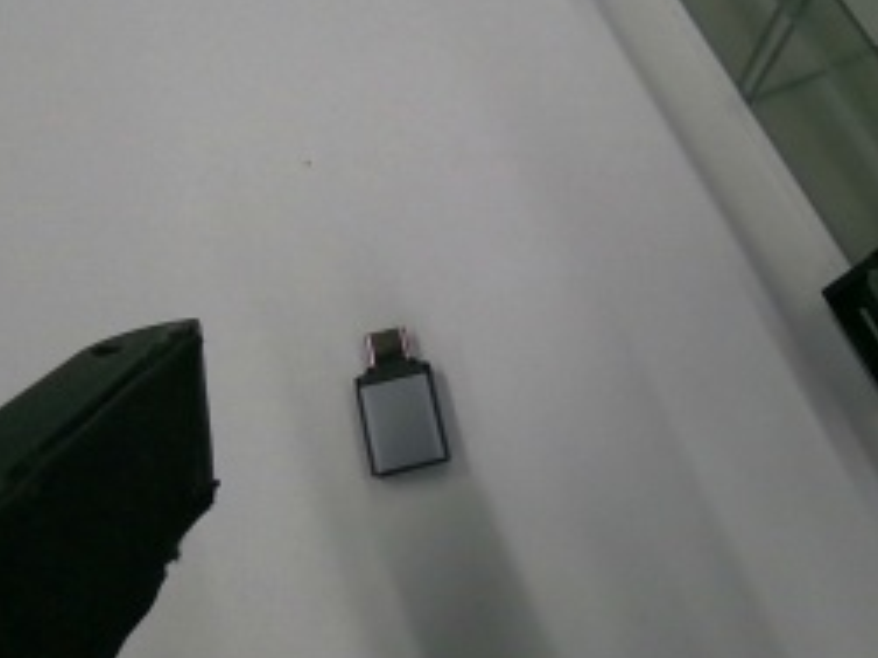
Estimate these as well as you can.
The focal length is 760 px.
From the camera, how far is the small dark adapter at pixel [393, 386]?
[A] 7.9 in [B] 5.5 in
[B] 5.5 in

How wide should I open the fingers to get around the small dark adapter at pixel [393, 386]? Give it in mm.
14 mm

